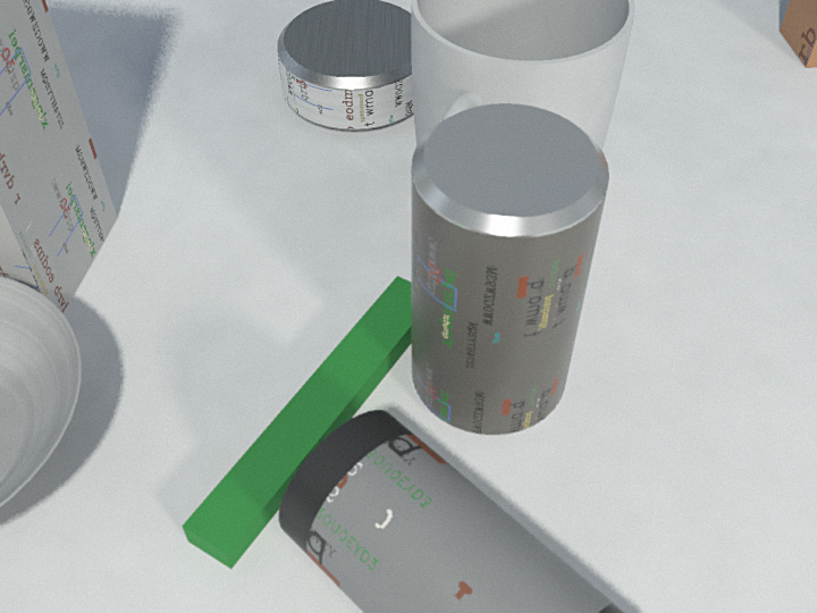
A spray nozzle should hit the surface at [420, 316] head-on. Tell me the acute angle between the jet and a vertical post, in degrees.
90

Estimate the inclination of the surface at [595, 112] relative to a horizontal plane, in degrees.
88

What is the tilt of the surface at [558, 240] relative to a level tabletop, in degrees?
90

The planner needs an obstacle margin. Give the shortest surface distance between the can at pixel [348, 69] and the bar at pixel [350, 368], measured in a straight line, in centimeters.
12

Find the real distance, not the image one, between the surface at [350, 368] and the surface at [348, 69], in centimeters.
18

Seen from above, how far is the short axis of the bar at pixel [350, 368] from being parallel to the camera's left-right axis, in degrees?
32

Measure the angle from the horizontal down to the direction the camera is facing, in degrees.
49

